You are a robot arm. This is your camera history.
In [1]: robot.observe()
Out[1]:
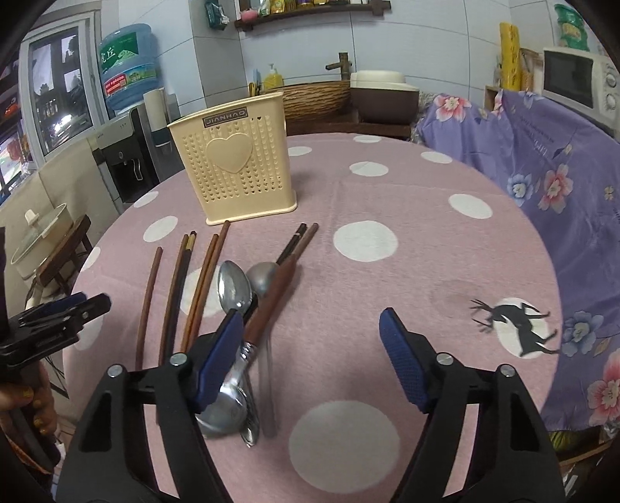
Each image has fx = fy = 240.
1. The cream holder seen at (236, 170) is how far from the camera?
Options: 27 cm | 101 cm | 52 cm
27 cm
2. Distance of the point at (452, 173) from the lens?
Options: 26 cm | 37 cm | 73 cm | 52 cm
37 cm
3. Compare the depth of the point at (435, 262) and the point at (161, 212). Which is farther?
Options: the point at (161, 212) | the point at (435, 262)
the point at (161, 212)
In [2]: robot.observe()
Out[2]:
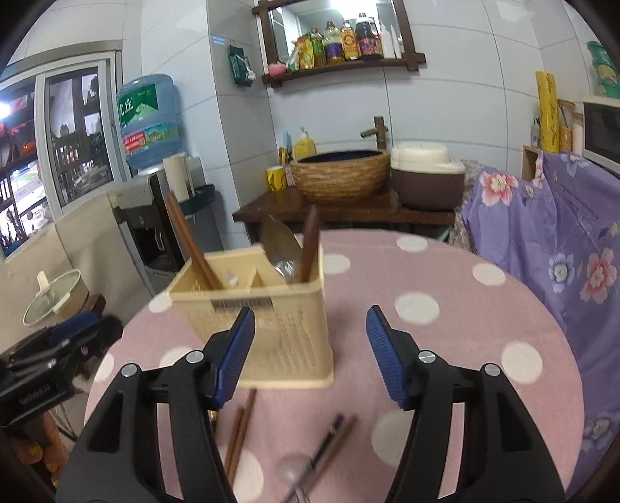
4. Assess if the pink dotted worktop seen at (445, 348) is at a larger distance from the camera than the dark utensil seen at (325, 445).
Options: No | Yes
Yes
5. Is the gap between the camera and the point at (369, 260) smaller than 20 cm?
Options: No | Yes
No
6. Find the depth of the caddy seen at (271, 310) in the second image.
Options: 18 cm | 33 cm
18 cm
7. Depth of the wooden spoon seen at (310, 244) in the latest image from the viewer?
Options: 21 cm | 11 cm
21 cm
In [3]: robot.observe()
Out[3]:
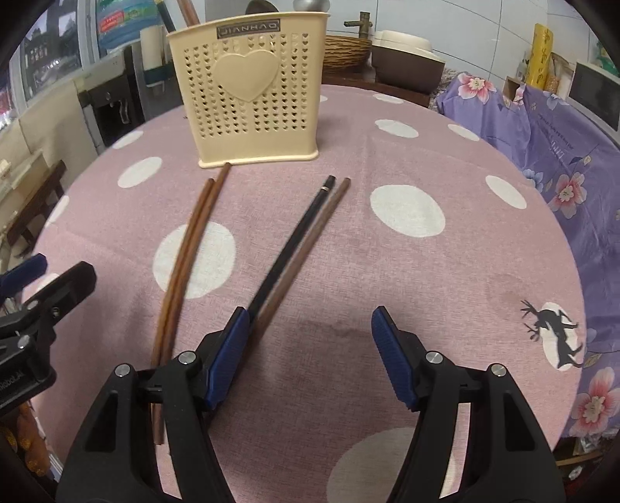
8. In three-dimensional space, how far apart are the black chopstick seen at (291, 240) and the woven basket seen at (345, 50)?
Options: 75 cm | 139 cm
75 cm
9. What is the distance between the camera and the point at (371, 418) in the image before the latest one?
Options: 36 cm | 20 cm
20 cm
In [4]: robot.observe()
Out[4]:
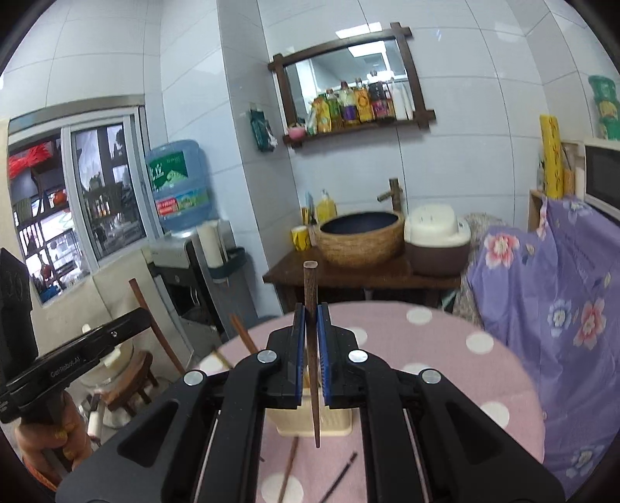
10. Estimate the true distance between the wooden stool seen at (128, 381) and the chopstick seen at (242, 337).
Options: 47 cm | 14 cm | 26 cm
47 cm
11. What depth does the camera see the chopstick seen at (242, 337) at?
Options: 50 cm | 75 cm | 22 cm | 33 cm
33 cm
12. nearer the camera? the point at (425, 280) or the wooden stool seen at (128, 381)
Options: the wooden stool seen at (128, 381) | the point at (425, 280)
the wooden stool seen at (128, 381)
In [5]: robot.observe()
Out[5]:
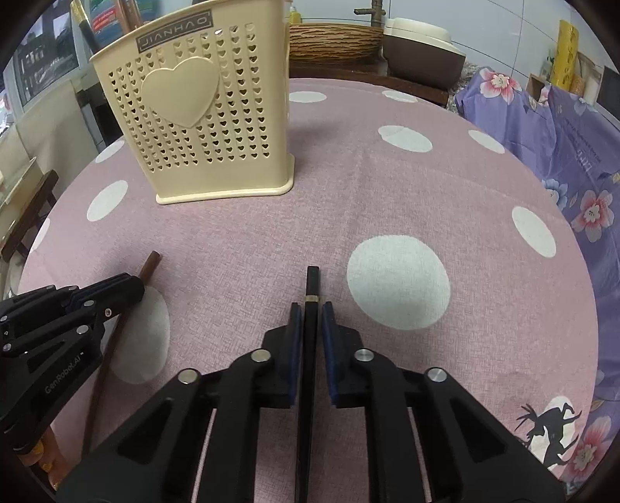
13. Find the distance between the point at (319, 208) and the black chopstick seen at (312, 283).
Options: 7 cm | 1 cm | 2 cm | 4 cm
7 cm
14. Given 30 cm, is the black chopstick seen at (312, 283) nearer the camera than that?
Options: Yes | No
Yes
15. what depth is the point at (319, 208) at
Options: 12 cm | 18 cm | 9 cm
18 cm
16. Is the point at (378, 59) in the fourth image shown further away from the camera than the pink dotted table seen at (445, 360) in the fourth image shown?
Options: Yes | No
Yes
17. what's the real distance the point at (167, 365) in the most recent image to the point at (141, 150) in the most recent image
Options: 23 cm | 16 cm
16 cm
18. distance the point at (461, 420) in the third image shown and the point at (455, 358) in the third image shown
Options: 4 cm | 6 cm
4 cm
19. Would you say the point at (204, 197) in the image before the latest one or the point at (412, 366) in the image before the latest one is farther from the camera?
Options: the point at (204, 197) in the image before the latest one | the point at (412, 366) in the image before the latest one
the point at (204, 197) in the image before the latest one
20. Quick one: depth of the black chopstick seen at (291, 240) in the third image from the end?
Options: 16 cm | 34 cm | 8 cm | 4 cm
16 cm
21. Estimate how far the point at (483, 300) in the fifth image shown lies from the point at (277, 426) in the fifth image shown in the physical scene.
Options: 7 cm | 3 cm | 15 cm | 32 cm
15 cm
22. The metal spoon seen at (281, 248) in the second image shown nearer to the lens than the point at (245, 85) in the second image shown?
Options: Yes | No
Yes
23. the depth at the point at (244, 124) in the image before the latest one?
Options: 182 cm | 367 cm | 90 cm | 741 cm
90 cm
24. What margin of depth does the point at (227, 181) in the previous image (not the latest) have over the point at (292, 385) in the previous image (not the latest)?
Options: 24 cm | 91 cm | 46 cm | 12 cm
91 cm
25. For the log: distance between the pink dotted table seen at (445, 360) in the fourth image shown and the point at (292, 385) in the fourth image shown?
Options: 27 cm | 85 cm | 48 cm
48 cm
